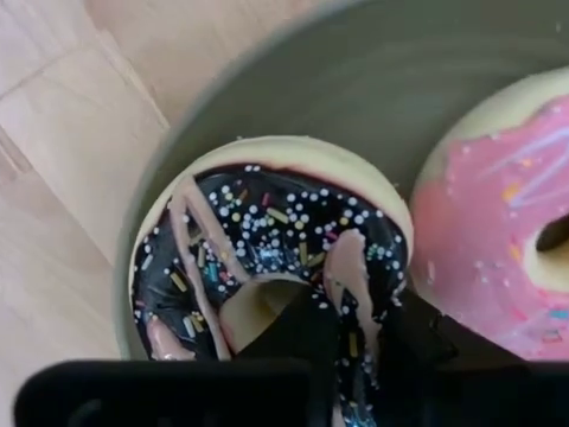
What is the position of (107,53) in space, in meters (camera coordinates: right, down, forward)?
(-0.050, -0.045, 0.111)

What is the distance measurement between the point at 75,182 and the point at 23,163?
1.7 centimetres

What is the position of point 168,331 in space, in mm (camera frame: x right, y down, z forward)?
(-32, 32, 107)

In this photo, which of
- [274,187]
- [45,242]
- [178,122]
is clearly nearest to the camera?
[274,187]

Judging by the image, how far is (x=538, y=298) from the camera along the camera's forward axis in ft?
0.32

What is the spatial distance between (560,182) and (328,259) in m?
0.06

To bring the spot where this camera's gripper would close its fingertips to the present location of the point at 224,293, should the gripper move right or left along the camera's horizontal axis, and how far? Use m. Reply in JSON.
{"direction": "left", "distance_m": 0.033}

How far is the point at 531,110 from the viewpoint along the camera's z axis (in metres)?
0.09

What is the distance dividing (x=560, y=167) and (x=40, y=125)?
0.475 ft

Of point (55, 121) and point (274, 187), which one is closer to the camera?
point (274, 187)

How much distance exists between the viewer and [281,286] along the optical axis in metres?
0.10

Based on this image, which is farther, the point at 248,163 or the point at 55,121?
the point at 55,121

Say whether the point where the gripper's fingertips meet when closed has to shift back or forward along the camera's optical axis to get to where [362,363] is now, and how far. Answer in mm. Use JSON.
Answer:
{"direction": "back", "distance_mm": 26}

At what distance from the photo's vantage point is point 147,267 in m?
0.10

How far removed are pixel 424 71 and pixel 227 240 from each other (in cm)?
7.0

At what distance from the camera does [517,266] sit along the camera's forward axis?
95mm

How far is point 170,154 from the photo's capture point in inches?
4.60

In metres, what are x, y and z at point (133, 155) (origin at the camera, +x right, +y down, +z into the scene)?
(-0.046, -0.018, 0.121)

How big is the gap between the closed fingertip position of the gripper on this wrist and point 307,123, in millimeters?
46

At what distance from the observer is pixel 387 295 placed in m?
0.08

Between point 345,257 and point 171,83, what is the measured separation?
2.80 inches

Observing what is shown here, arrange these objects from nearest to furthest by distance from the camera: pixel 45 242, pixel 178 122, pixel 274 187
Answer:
pixel 274 187
pixel 178 122
pixel 45 242

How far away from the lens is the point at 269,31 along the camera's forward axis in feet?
0.34

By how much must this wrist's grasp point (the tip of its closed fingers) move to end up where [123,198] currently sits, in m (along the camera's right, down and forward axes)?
(-0.069, -0.024, 0.018)

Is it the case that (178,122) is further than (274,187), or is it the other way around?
(178,122)

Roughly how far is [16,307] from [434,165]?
0.511 feet

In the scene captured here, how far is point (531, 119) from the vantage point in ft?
0.29
